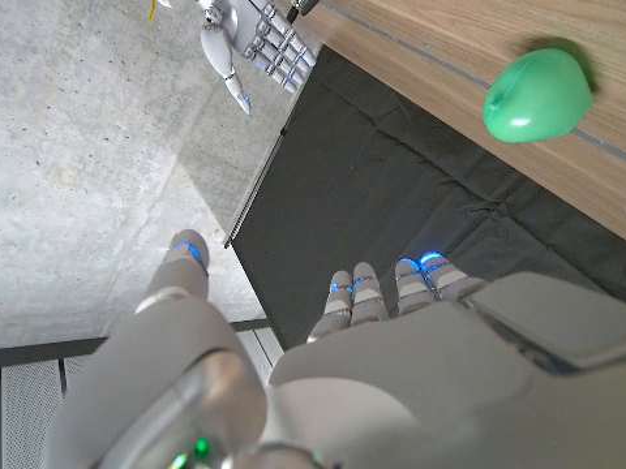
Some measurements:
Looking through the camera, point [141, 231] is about 112.0cm away.
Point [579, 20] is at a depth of 23.8cm.
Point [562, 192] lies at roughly 53.9cm from the camera.
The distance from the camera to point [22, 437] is 91.7cm.
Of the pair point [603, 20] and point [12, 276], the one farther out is point [12, 276].
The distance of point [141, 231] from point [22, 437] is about 79.2cm.
